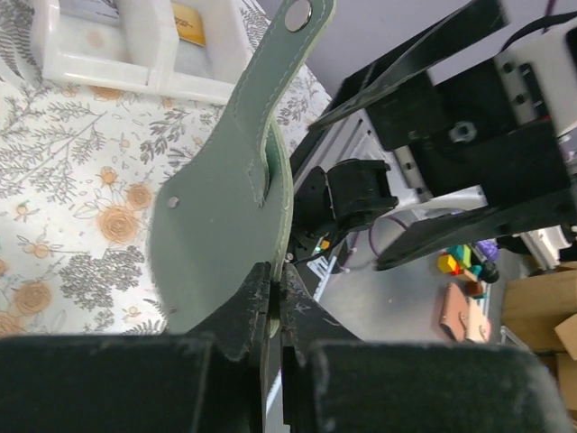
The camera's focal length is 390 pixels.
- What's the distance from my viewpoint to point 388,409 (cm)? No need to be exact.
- 3 centimeters
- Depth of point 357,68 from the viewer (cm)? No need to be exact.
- 74 centimeters
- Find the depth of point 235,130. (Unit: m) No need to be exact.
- 0.17 meters
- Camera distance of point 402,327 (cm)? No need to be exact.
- 68 centimeters
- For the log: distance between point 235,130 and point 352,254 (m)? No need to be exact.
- 0.50 meters
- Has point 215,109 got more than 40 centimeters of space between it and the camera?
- Yes
